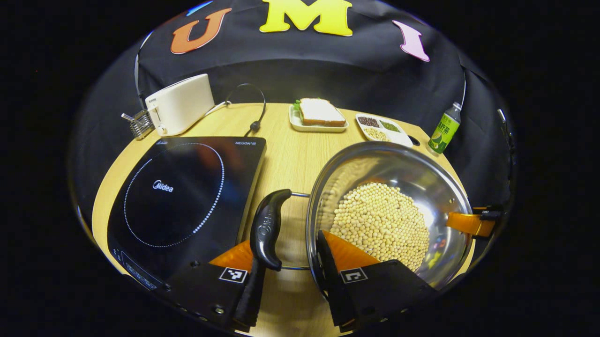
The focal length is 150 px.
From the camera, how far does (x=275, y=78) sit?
448 mm

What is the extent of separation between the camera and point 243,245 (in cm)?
10.7

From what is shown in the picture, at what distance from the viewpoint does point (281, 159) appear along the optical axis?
0.261 metres

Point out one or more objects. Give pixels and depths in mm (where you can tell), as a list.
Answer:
- steel pot (422, 187): 194 mm
- sandwich (318, 114): 324 mm
- black induction cooktop (188, 196): 143 mm
- white toaster (180, 103): 260 mm
- green-labelled bottle (445, 128)

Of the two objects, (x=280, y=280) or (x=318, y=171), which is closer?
(x=280, y=280)

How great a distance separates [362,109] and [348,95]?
89 millimetres

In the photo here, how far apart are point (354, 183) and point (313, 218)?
11.5 centimetres

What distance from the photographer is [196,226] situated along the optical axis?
4.70 inches

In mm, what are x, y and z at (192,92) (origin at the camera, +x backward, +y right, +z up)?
(-293, -302, 254)

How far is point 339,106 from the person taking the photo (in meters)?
0.530

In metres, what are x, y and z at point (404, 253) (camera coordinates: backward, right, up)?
(-0.135, 0.146, -0.130)

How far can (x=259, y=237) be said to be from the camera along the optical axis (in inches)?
3.93

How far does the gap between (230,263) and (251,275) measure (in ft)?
0.069

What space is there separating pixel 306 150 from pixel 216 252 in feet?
0.784

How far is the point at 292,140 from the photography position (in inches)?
11.90

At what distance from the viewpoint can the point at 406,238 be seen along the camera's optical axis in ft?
0.494

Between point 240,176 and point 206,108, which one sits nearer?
point 240,176

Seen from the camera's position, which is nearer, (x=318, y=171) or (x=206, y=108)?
(x=318, y=171)
